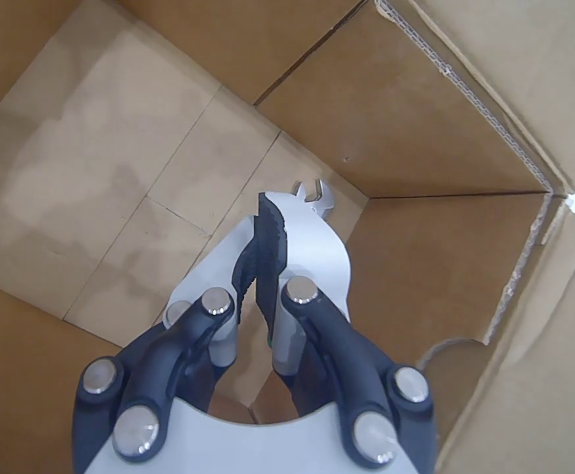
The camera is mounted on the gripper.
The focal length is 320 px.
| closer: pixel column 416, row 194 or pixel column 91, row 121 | pixel column 91, row 121 |
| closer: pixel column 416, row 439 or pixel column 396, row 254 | pixel column 416, row 439 |
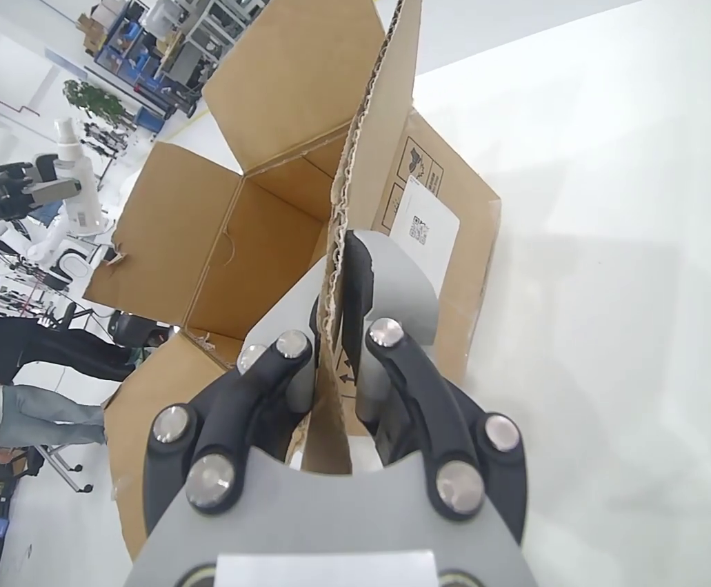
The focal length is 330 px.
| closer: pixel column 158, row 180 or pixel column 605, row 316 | pixel column 605, row 316 |
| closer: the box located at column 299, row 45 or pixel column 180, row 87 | the box located at column 299, row 45 |
